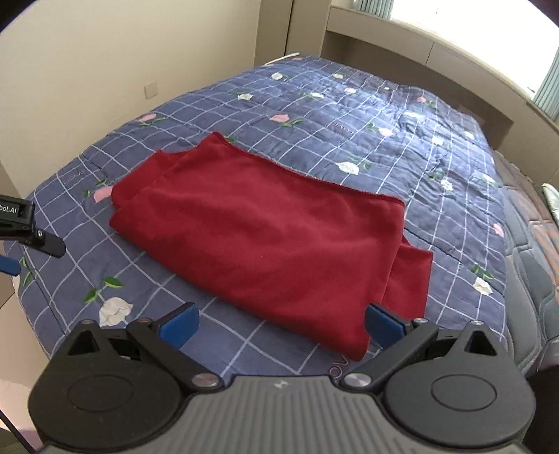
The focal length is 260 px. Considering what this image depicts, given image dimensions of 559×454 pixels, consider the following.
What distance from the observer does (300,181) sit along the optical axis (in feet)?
1.508

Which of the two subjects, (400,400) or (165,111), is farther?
(165,111)

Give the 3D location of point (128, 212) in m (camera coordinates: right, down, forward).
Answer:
(-0.235, -0.047, 0.343)

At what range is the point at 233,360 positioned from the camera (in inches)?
10.61

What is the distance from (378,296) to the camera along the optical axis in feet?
1.001

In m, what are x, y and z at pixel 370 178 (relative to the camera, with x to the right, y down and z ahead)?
(0.177, -0.132, 0.500)

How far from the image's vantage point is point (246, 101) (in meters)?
0.654

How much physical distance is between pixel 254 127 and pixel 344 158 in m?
0.221

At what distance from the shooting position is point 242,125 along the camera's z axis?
565mm

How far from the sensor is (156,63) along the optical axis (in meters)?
1.081

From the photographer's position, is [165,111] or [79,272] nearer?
[79,272]

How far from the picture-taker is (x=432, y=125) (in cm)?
75.5

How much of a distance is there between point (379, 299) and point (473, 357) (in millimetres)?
257

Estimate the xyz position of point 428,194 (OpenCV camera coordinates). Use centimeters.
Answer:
(31.5, -10.5, 49.7)

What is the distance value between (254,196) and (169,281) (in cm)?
19.2

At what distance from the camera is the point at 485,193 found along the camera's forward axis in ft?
1.790

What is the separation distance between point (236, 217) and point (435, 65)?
1642mm

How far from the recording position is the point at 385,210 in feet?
1.283

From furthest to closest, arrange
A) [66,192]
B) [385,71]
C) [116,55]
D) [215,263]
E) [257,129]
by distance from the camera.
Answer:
[385,71] → [116,55] → [257,129] → [66,192] → [215,263]

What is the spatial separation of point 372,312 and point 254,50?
2217 mm

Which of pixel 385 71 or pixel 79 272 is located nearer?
pixel 79 272

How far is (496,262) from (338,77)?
0.926m

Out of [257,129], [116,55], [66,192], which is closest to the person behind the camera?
[66,192]
